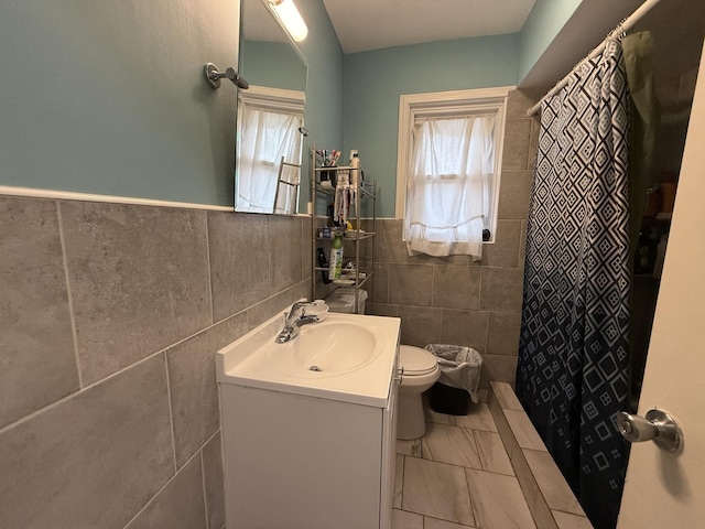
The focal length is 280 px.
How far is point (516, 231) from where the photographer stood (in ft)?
6.26

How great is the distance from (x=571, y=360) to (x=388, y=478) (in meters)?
1.01

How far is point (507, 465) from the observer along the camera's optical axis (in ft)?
5.02

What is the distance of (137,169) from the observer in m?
0.58

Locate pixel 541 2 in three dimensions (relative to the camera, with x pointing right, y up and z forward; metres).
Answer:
(0.96, 1.34, 1.45)

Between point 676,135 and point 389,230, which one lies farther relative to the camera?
point 389,230

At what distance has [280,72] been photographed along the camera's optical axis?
3.52 ft

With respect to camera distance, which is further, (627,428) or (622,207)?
(622,207)

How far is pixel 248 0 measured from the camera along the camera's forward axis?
87 centimetres

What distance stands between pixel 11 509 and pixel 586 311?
5.47ft

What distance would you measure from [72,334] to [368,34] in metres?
2.16

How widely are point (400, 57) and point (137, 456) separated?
2382 mm

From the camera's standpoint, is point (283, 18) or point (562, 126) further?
point (562, 126)

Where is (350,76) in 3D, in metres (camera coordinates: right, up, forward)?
(-0.01, 1.34, 2.03)

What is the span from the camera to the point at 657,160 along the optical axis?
1324 millimetres

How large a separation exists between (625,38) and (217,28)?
147cm

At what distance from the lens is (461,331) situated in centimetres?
206

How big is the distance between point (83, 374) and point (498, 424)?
2.07 m

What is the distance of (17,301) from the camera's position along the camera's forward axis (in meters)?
0.40

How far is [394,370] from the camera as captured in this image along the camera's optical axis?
98cm

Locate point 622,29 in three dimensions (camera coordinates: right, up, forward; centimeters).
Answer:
(101, 88, 106)

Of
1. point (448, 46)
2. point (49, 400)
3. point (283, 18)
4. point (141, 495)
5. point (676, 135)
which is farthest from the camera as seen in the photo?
point (448, 46)

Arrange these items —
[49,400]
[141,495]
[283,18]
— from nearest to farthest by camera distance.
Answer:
[49,400]
[141,495]
[283,18]
